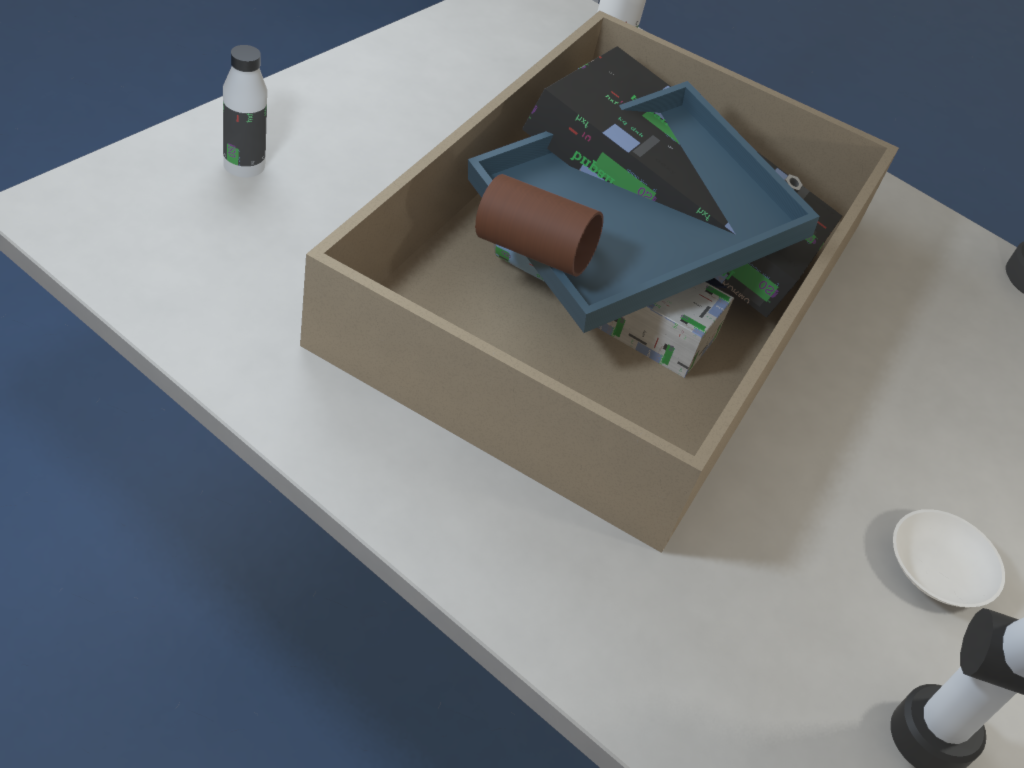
Quick sanity check: point (215, 72) more than 5000 mm out from the camera? Reply YES or NO.
NO
Please tell me the depth of point (353, 513) as seen from the camera.
Close to 1002 mm.
What is the Euclidean distance between the bowl at (948, 558) and the mug at (539, 224)?
Just about 498 mm.
Estimate the distance from the camera to the bottle at (244, 114).
1217 mm from the camera.
What is the depth value of the bowl at (948, 558)?
The bowl at (948, 558) sits about 1085 mm away.
What is the depth value of the mug at (539, 224)?
Its depth is about 1087 mm.
